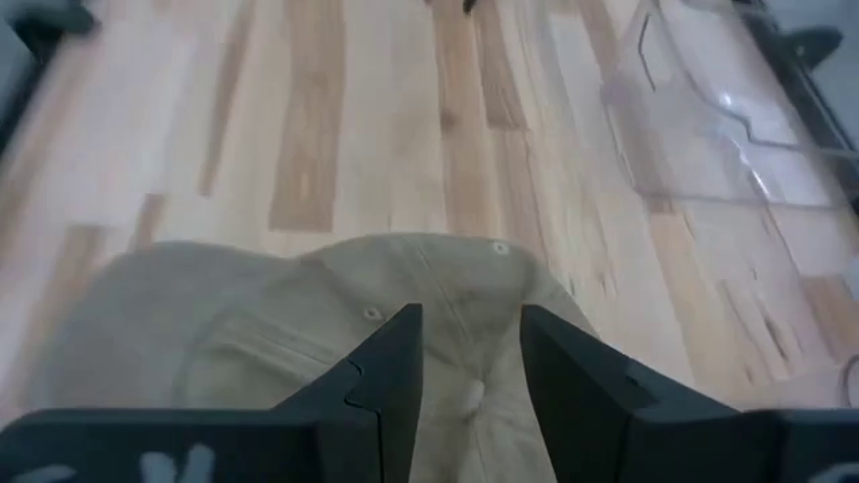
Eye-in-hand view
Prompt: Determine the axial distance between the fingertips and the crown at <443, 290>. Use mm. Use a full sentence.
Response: Only counting the approach direction, the crown at <443, 290> is forward of the fingertip plane by 77 mm.

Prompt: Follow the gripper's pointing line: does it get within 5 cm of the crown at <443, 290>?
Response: Yes

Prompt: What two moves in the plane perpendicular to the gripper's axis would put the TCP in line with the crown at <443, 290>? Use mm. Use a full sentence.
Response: In the gripper's frame, pointing the fingers straight at the crown at <443, 290> calls for a shift of 6 mm to the left and 30 mm down.

